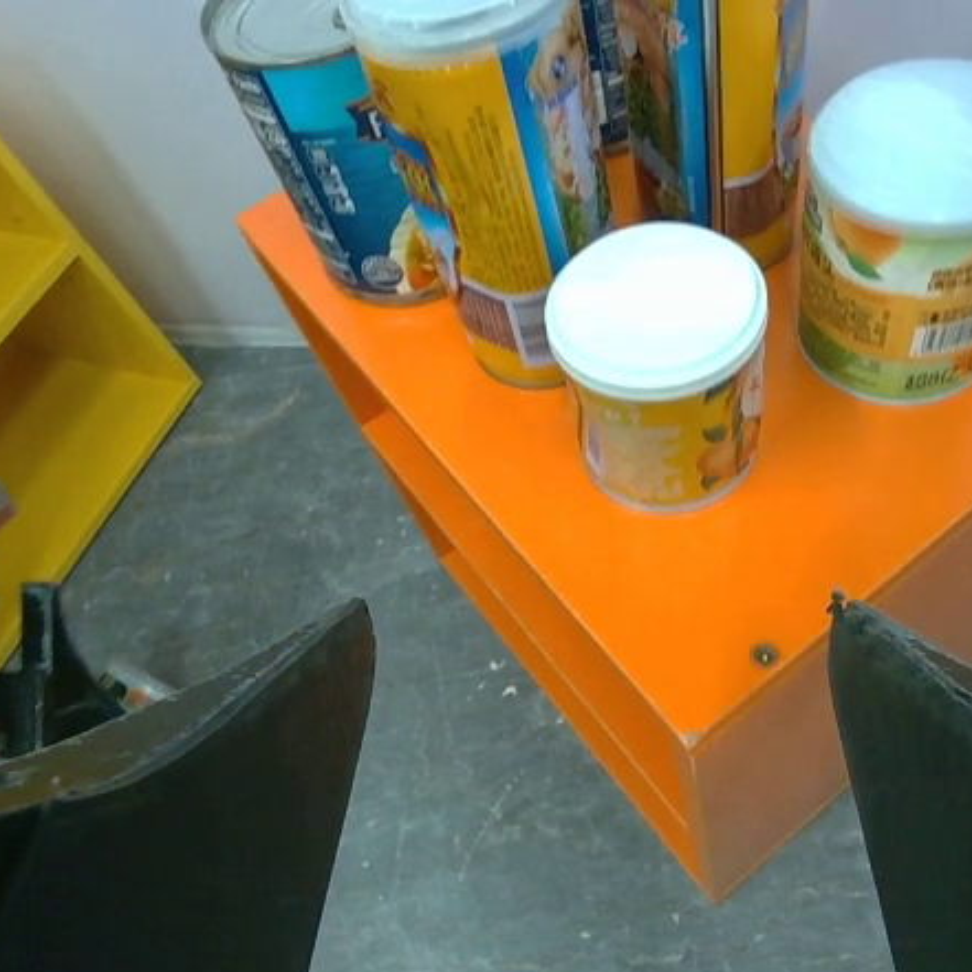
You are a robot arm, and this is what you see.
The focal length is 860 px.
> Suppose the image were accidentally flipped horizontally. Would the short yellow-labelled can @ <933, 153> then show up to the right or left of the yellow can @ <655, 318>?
Left.
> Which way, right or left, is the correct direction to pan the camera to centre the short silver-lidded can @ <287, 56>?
Left.
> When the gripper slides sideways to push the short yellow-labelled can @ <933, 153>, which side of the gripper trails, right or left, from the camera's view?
Left.
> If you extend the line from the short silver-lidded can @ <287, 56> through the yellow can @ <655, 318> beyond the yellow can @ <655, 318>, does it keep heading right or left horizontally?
Right.
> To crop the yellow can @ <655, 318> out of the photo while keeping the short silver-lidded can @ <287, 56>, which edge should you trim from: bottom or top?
Bottom.
